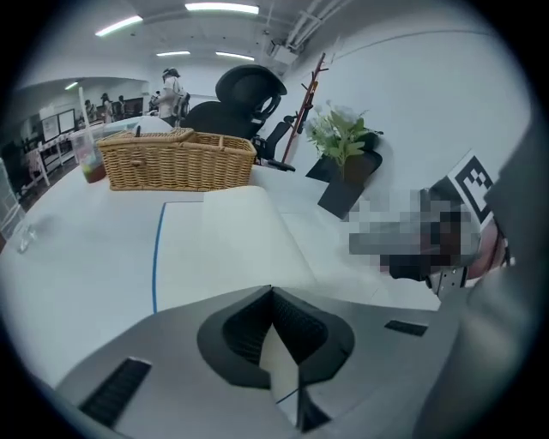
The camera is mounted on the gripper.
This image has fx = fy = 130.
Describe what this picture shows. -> A gripper is held over an open notebook or folded sheet on a white table, with a basket, a plant and a black office chair beyond it in a large room.
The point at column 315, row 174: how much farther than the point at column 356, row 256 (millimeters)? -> 743 mm.
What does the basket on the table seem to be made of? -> It seems to be made of woven wicker.
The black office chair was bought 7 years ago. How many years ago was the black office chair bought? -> 7 years ago
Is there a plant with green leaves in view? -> Yes, there is.
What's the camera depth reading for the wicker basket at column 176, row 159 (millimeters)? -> 173 mm.
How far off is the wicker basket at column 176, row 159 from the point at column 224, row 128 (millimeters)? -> 273 mm.
